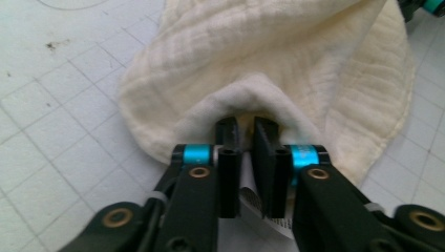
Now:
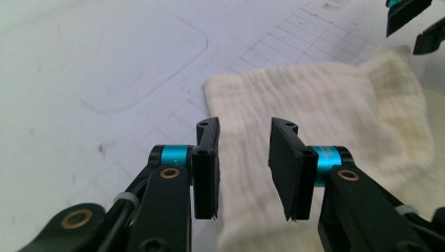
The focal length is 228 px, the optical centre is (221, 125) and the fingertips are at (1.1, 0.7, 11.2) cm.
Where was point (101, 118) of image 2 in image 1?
[55, 15]
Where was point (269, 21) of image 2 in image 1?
out of view
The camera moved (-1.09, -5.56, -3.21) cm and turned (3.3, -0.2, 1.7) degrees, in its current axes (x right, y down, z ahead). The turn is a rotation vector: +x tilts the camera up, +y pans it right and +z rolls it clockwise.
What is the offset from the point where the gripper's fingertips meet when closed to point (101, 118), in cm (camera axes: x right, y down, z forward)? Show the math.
Same point in image 1: (55, 15)
Lens distortion: small
With the camera's turn undone = (55, 15) rotated by (-3.3, 0.2, -1.7) degrees = (57, 36)
Disparity in y = 36 - 118 = -82 px
Pixels from centre = 36 - 125 = -89 px
Depth = (focal length * move down - pixels from centre * move ahead) / disparity = (228 * (-5.56) - (-89) * (-3.21)) / (-82) = (-1267.68 - 285.69) / (-82) = -1553.37 / (-82) = 18.9 cm
Right of the camera = (x - centre x) * depth / focal length = (101 - 221) * 18.9 / 228 = -9.9 cm
Down from the camera = (y - centre y) * depth / focal length = (118 - 125) * 18.9 / 228 = -0.6 cm
From the fingertips = (right, down, depth) - fingertips = (-9.9, -0.6, 18.9) - (1.1, 0.7, 11.2) = (-11.0, -1.3, 7.7) cm
Is that point where the fingertips would close? no
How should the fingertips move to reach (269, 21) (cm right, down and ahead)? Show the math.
Same point in image 1: out of view, so can't triangulate
Estimated depth ~ 28.6 cm
Right of the camera = (x - centre x) * depth / focal length = (269 - 221) * 28.6 / 228 = 6.0 cm
Down from the camera = (y - centre y) * depth / focal length = (21 - 125) * 28.6 / 228 = -13.0 cm
From the fingertips = (right, down, depth) - fingertips = (6.0, -13.0, 28.6) - (1.1, 0.7, 11.2) = (4.9, -13.7, 17.4) cm
Is that point where the fingertips would close? no
